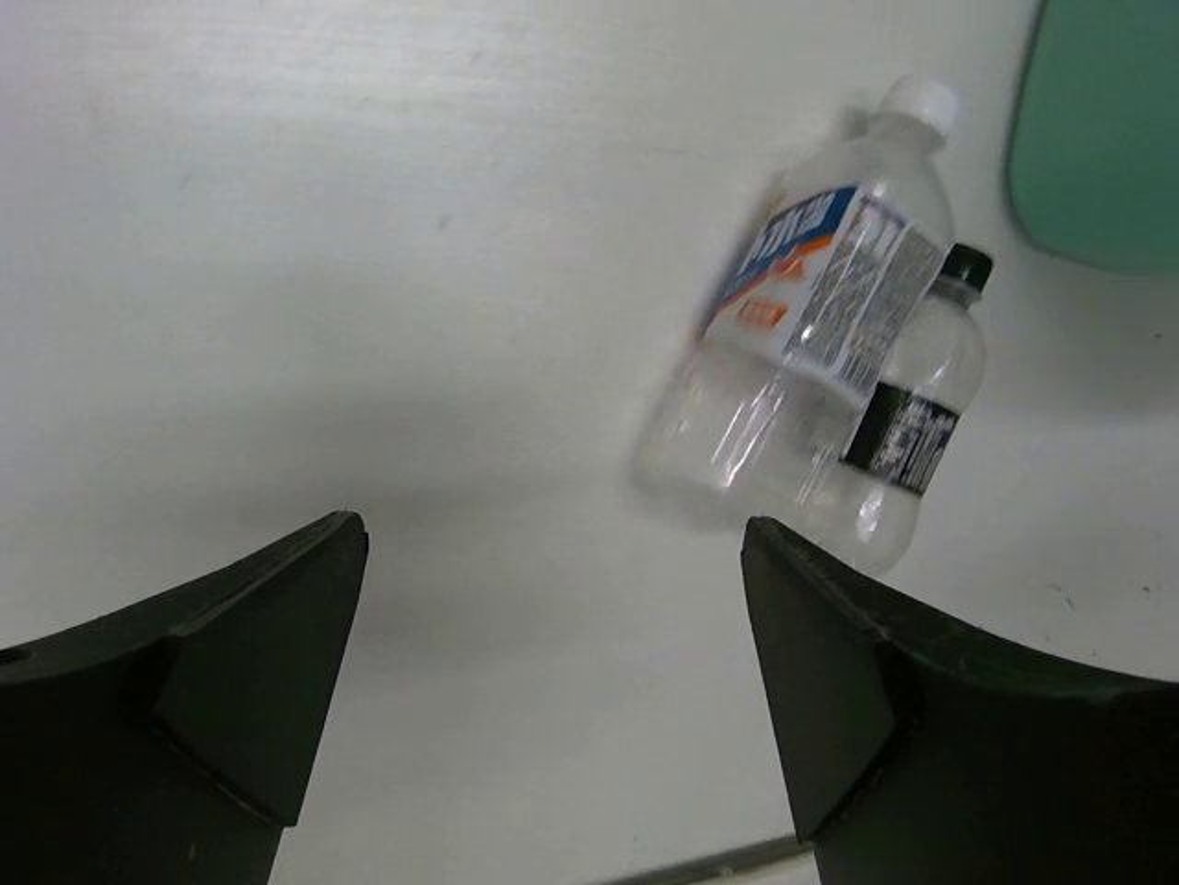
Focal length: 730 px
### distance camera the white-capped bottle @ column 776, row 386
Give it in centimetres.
That's 29.3 centimetres.

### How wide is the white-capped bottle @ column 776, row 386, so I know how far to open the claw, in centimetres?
roughly 6.7 centimetres

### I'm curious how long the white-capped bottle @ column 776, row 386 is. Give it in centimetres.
It measures roughly 21.0 centimetres.

